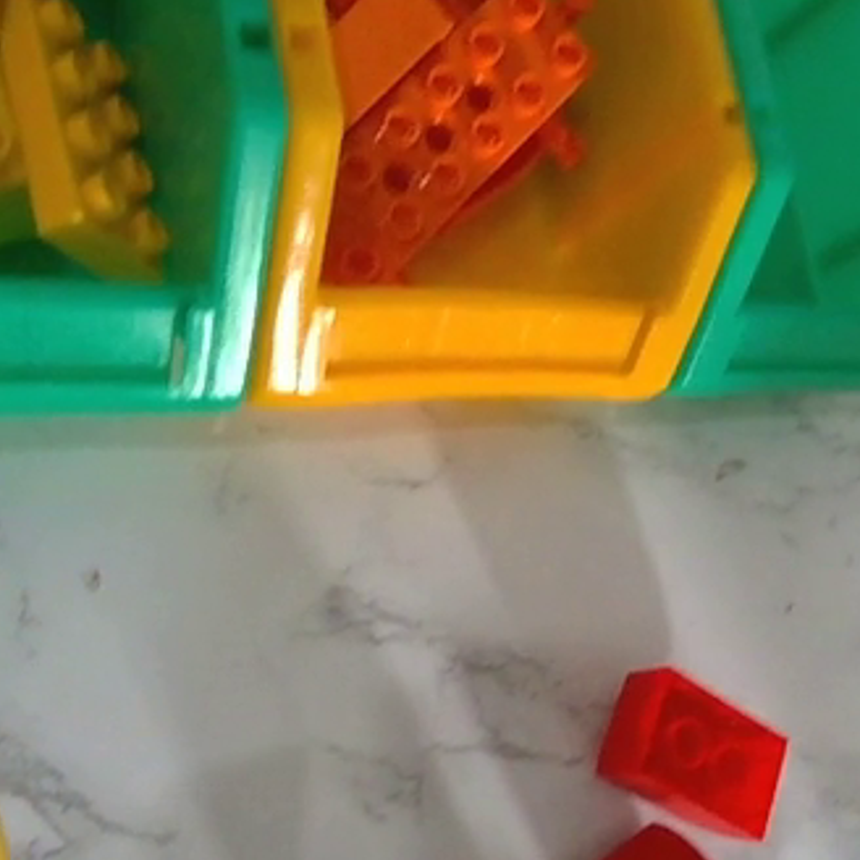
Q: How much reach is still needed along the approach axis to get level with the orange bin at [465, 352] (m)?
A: about 0.170 m
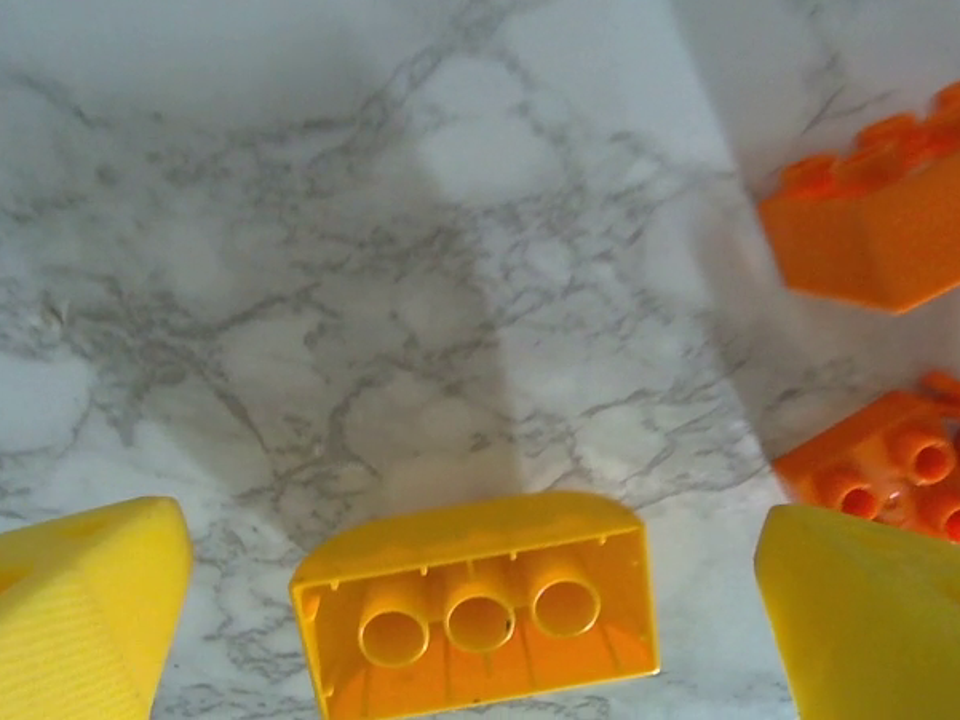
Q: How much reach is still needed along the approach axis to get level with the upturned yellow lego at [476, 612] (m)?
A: about 0.008 m
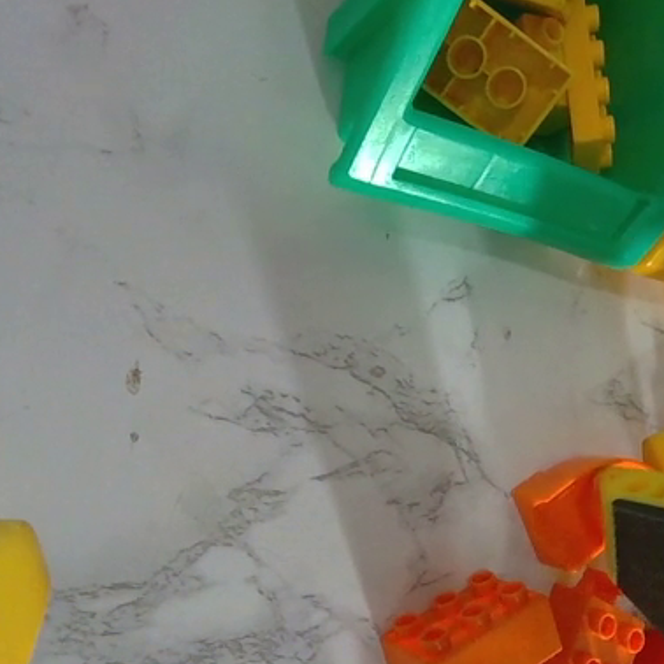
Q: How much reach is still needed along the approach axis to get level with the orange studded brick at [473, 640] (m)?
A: about 0.069 m
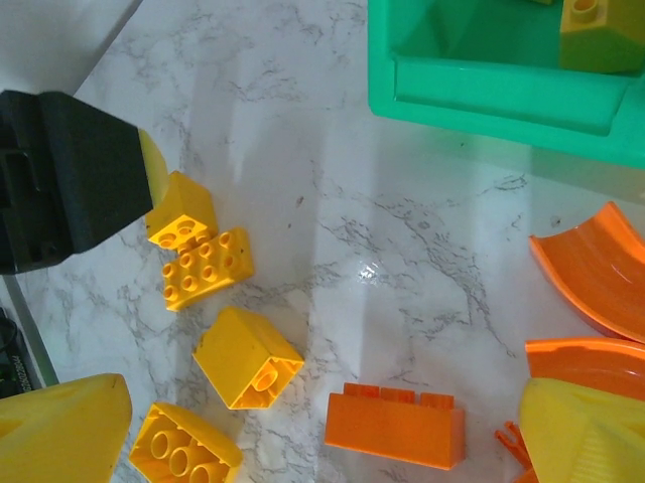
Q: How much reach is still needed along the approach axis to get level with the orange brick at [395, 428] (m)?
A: about 0.033 m
